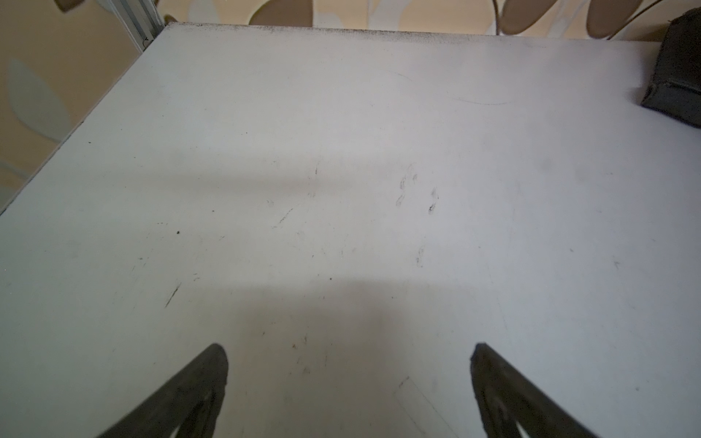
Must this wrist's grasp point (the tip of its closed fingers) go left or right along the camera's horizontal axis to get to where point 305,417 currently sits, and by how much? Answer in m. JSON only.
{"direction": "left", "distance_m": 0.021}

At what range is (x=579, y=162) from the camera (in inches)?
8.46

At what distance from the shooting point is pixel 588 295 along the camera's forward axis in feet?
0.505

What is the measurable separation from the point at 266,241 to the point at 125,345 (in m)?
0.092

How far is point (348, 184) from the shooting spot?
0.645ft

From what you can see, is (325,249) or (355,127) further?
(355,127)

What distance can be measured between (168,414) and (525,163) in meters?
0.267

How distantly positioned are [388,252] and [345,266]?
0.030 metres

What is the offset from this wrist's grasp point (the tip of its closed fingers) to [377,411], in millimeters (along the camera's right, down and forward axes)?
(15, 40, 29)

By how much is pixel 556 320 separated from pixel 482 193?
9.2 centimetres

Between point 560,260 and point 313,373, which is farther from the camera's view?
point 560,260

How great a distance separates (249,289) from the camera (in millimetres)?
153

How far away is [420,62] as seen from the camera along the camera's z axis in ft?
0.972

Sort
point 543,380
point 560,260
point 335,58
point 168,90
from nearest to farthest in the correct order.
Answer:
point 543,380 < point 560,260 < point 168,90 < point 335,58

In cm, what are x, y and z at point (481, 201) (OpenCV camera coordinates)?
(10.2, -1.2, 19.1)

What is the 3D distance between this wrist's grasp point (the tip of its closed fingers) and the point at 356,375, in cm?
4.6

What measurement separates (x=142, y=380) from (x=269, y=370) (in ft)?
0.218

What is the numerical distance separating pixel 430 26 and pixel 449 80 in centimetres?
13.6

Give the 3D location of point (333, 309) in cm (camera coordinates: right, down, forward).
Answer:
(-1.0, 5.2, 14.8)

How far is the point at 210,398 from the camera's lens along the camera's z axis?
84 mm

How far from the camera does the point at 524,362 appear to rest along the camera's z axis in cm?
13.4

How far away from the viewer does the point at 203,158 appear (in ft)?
0.684

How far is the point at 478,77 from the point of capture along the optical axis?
0.280 metres

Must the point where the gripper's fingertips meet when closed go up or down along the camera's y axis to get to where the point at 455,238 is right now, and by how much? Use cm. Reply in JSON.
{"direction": "up", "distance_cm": 3.7}

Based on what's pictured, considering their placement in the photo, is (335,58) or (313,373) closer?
(313,373)

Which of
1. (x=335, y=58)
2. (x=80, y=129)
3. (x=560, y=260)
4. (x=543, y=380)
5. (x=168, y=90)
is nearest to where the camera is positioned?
(x=543, y=380)

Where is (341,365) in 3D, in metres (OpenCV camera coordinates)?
(-0.005, 0.075, 0.133)
